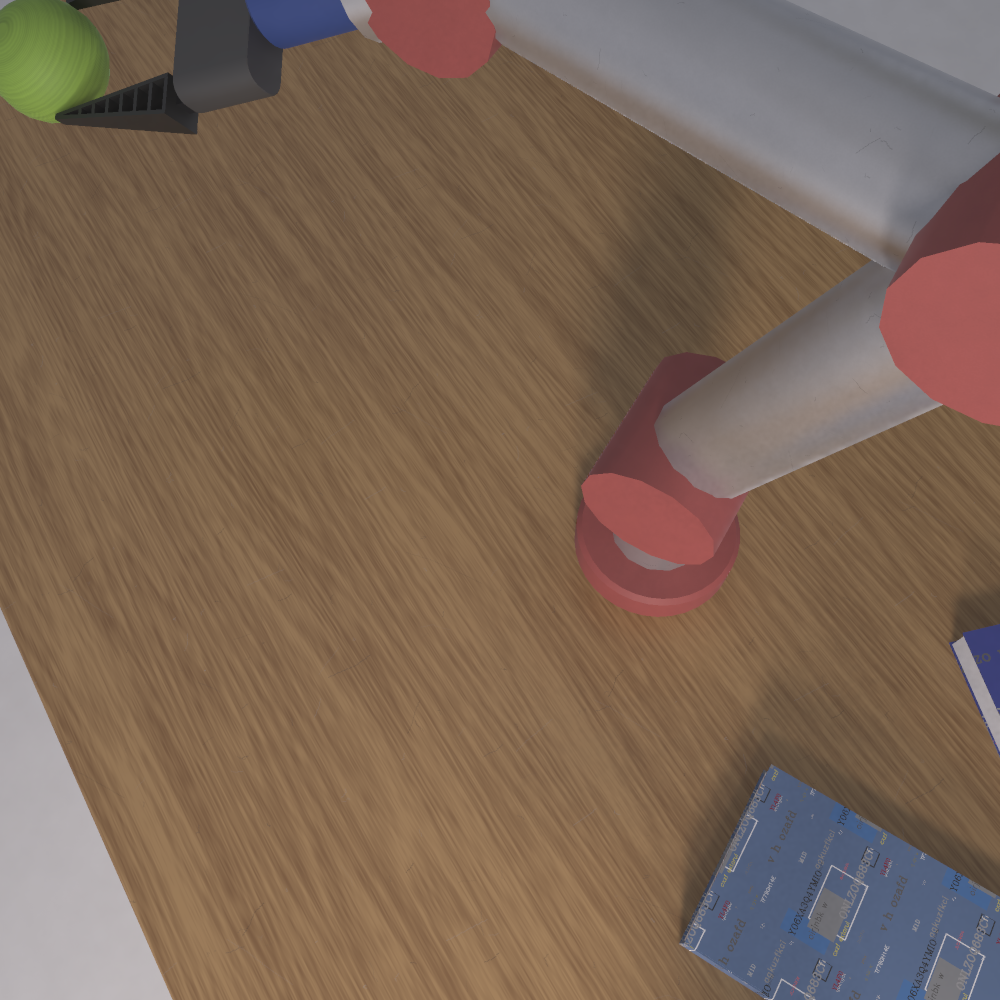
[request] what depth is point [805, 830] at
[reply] 68.2 cm
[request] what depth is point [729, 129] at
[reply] 42.8 cm
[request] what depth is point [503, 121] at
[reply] 100.2 cm
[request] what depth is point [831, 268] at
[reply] 91.9 cm
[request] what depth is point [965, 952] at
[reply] 64.8 cm
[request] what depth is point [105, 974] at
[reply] 131.9 cm
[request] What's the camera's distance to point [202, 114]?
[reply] 100.9 cm
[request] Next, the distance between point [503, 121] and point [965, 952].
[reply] 83.4 cm
